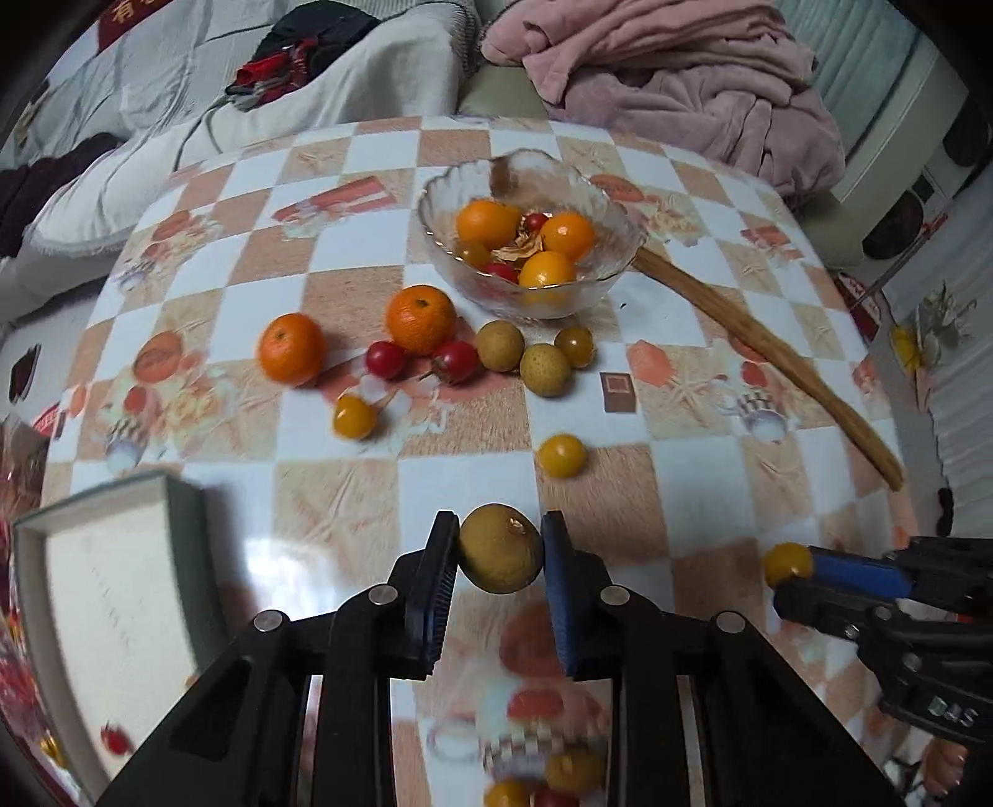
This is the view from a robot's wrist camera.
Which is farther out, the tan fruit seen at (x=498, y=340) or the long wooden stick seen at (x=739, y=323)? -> the long wooden stick
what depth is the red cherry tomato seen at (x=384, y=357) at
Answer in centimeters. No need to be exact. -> 18 cm
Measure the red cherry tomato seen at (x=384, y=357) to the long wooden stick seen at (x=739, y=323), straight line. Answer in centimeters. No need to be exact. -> 24 cm
